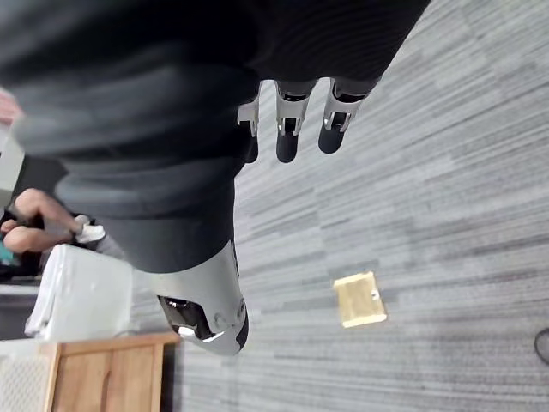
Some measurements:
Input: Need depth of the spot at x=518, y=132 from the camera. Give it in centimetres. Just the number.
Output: 53.5
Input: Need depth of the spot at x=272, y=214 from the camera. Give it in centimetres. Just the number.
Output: 100.8
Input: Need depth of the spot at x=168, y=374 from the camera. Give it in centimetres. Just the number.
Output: 129.9
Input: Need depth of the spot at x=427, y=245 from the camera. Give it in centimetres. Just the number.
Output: 60.9
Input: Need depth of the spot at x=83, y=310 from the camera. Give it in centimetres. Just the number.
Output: 143.6
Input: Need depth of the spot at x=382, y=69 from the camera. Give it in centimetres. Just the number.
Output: 7.7
